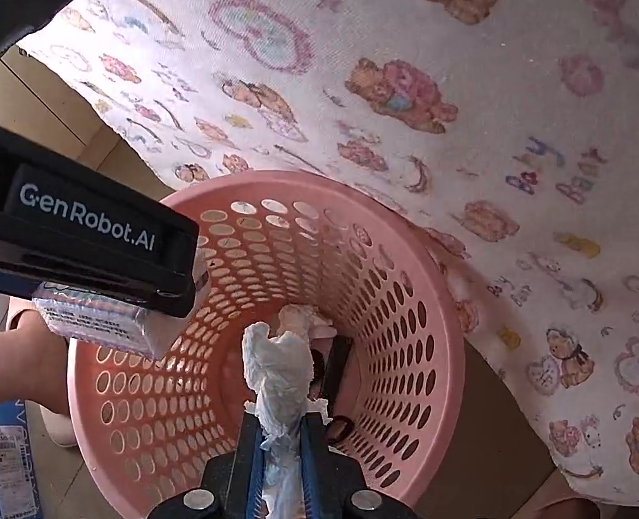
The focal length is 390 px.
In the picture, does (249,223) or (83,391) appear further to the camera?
(249,223)

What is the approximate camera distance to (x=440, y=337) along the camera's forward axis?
0.708ft

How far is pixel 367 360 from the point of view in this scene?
39.2 centimetres

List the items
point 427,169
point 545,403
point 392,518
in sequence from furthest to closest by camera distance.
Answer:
point 545,403
point 427,169
point 392,518

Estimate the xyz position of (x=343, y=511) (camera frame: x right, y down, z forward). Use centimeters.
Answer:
(0.6, 5.1, 6.8)

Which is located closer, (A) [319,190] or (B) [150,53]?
(B) [150,53]

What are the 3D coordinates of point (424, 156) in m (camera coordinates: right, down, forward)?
(0.037, -0.037, 0.132)

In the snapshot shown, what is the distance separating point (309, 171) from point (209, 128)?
6.8 cm

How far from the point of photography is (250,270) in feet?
1.144

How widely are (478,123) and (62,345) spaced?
0.472 m

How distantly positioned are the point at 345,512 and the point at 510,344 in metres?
0.201

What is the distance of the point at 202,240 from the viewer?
0.284m

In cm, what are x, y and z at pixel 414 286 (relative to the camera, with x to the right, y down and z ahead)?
(5.9, 1.6, 23.8)

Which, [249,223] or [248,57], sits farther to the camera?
[249,223]

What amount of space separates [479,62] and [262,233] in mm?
240

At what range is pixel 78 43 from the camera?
0.162 meters

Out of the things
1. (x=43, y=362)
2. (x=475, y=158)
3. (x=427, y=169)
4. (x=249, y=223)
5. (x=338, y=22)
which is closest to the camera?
(x=338, y=22)

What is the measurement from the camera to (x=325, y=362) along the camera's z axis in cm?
41.2

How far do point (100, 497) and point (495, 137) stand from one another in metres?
0.541

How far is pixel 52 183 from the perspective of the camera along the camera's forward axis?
2.43 inches

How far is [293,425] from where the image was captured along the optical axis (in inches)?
4.22

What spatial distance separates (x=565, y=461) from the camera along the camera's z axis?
17.8 cm

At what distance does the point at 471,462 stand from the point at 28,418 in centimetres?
58.6
